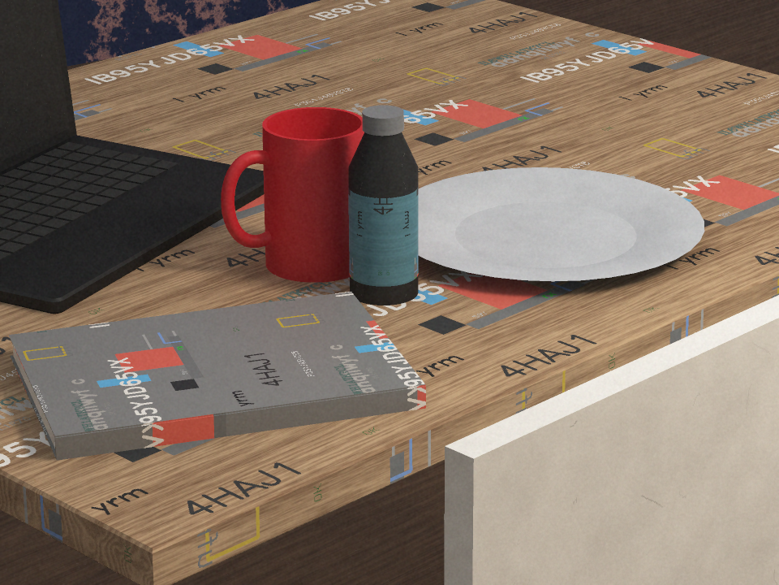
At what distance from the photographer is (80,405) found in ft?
5.451

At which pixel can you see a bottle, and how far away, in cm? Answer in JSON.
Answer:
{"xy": [383, 211], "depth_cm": 182.8}

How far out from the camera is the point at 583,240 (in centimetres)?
196.3

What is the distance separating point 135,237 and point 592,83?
1.841ft

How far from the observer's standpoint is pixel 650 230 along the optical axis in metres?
1.972

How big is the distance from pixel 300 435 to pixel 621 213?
0.456 metres

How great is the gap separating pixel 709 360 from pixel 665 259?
0.508 metres

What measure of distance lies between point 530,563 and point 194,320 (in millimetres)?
522

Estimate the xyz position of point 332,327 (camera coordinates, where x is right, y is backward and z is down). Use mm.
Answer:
(-40, -1776, 25)

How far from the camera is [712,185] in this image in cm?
208.5

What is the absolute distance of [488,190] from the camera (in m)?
2.047

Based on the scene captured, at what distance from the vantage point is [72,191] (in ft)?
6.698

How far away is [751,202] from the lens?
2.048 meters

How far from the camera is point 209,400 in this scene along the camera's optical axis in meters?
1.668

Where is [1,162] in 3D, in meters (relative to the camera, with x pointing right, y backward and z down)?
(-0.318, -2.087, -0.107)

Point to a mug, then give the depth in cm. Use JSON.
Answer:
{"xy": [301, 192], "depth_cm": 187.1}

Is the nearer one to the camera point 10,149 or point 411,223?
point 411,223

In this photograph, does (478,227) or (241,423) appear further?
(478,227)

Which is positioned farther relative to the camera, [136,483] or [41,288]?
[41,288]
